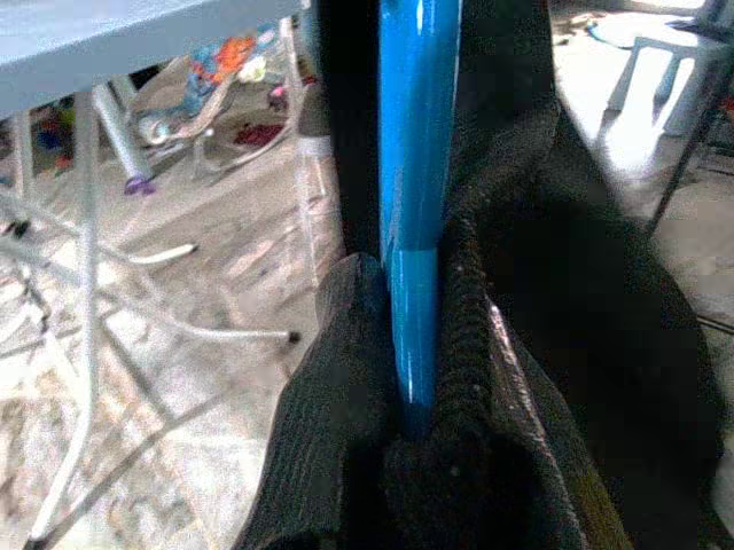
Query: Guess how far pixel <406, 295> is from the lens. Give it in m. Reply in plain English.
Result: Close to 0.063 meters.
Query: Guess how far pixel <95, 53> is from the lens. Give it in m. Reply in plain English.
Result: Close to 0.433 meters.
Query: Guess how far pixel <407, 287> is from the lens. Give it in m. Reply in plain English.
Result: Close to 0.063 meters.
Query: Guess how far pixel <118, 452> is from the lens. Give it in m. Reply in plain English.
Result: Close to 0.907 meters.
